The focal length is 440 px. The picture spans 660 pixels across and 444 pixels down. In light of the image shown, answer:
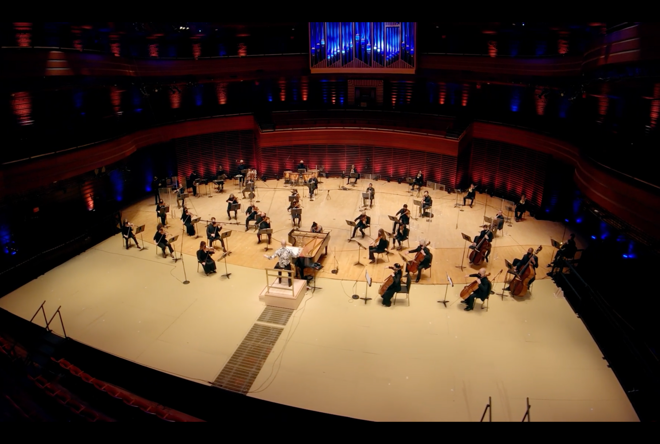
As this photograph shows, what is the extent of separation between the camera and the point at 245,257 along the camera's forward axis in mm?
13836

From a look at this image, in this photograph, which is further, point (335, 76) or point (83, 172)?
point (335, 76)

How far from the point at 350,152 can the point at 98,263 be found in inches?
512

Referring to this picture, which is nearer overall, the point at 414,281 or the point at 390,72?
the point at 414,281

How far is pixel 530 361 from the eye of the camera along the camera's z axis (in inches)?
363

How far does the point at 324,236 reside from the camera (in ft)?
43.9

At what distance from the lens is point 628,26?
10.4 meters

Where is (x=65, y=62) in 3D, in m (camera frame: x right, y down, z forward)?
(-8.34, -5.01, 13.85)

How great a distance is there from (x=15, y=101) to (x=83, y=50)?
2.69m

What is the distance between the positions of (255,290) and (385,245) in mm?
4072

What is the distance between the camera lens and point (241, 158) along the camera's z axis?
2309cm

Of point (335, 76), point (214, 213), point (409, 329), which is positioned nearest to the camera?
point (409, 329)

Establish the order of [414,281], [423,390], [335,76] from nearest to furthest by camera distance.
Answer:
[423,390], [414,281], [335,76]

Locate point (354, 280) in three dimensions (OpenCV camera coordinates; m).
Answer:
(0.69, 1.65, 12.34)

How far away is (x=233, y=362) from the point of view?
9.27 meters

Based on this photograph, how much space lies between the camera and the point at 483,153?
65.9 feet

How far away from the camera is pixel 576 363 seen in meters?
9.20

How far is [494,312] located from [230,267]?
7.50 m

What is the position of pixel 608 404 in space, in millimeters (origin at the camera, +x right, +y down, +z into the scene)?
(5164, 3387, 8156)

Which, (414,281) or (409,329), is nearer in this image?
(409,329)

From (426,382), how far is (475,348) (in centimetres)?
163

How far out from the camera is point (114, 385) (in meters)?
7.66

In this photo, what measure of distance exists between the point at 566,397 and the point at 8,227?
15536 mm
